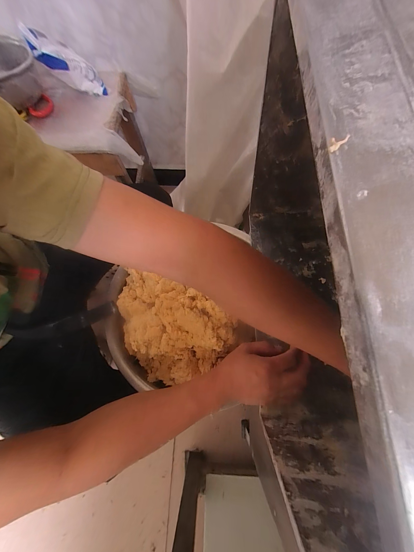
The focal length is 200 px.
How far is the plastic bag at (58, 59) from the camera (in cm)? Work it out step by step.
Edge pixels: (18, 25), (107, 95)
Actual size ≈ 27.7 cm
Size in the image = sqrt((107 - 18)^2 + (95 - 25)^2) = 113 px
Depth = focal length * actual size / size in the image = 200 * 27.7 / 113 = 49.0 cm
